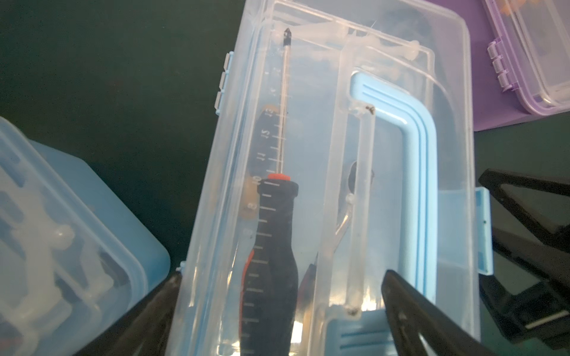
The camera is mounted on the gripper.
How far away from the fingertips is the screwdriver? In cm, please.
Around 0.8 cm, I'd say.
